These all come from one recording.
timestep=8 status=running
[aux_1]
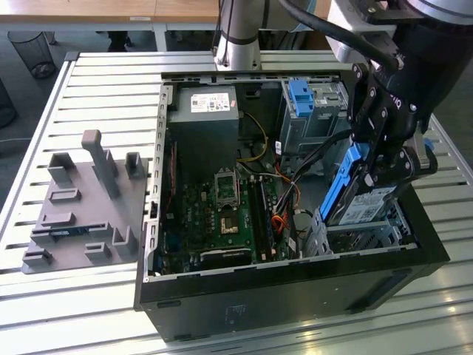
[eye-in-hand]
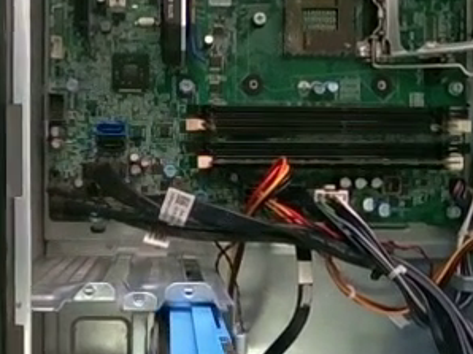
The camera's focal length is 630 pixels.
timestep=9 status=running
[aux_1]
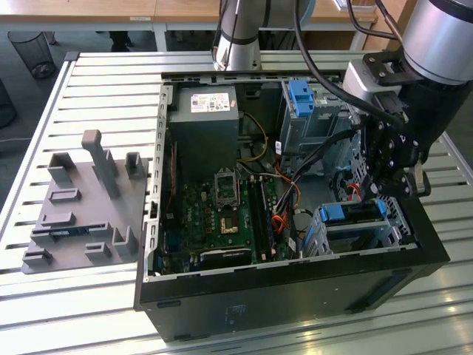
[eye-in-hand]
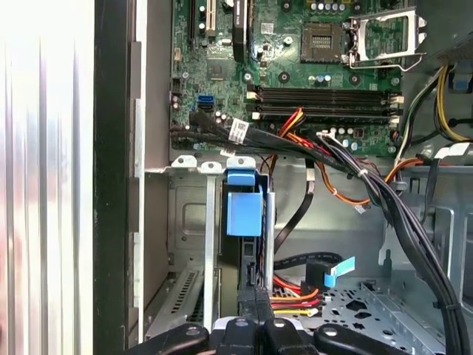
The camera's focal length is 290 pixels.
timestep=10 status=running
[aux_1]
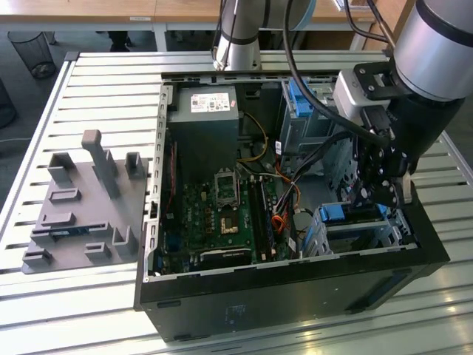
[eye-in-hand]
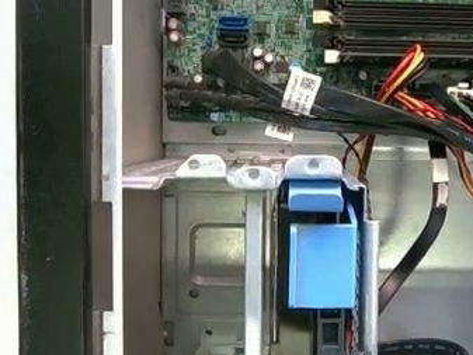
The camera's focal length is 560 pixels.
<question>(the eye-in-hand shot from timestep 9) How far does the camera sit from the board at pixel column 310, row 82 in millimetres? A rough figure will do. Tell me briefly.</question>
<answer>Approximately 311 millimetres.</answer>
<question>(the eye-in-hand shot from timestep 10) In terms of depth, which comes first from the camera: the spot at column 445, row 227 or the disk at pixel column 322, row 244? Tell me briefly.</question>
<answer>The disk at pixel column 322, row 244 is nearer.</answer>
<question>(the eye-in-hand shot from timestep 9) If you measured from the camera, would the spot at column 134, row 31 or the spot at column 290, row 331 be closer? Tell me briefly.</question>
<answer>the spot at column 290, row 331</answer>
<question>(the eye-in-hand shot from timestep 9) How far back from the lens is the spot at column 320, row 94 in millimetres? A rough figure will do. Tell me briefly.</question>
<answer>Looks like 305 millimetres.</answer>
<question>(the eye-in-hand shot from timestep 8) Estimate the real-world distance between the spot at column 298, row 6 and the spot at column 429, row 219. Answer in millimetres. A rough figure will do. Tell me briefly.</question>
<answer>That's roughly 146 millimetres.</answer>
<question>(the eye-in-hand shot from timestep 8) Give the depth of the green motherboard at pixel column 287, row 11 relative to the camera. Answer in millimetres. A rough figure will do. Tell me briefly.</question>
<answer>Close to 372 millimetres.</answer>
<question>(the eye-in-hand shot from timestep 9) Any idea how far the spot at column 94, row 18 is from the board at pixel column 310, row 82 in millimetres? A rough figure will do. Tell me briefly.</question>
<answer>About 220 millimetres.</answer>
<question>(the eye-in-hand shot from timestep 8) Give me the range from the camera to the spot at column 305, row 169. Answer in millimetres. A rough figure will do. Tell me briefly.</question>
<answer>368 millimetres from the camera.</answer>
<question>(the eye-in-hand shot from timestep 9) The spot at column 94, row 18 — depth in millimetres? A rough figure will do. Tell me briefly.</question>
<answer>Around 157 millimetres.</answer>
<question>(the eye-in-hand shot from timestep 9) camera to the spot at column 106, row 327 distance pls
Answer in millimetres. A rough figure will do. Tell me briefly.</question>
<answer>I'd say 165 millimetres.</answer>
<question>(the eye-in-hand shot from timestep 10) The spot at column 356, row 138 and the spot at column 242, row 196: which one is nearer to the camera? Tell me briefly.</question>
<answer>Pretty sure it's the spot at column 356, row 138.</answer>
